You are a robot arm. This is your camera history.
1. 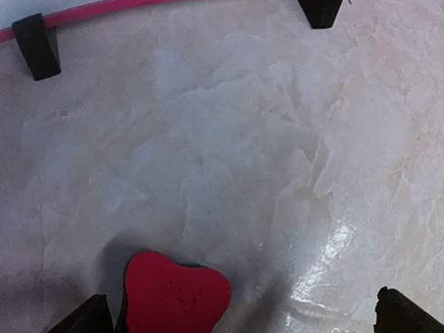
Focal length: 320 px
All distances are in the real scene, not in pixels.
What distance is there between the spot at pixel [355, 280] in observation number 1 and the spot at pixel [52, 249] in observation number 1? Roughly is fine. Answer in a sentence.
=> The distance is about 13 cm.
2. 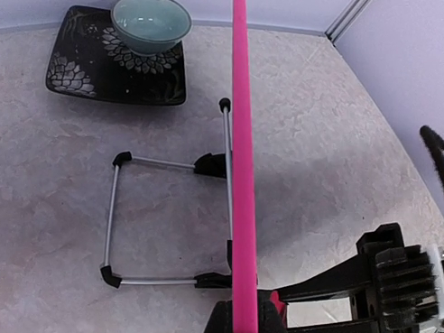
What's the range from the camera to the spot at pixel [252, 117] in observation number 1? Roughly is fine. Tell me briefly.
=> About 14 cm.
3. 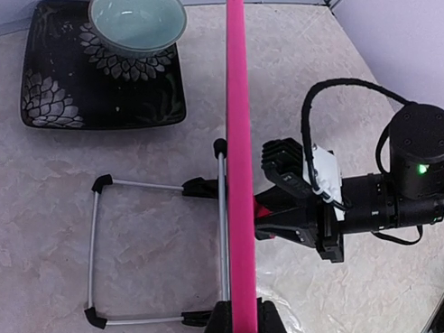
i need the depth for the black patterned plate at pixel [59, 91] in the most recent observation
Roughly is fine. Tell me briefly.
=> Looks like 33 cm.
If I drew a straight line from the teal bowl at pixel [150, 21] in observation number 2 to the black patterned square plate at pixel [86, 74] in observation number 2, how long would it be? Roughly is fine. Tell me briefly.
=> Close to 14 cm.
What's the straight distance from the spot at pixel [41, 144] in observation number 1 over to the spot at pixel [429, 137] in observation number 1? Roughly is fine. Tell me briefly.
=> Estimated: 21 cm.
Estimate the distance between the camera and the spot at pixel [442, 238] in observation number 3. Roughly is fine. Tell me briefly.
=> About 58 cm from the camera.
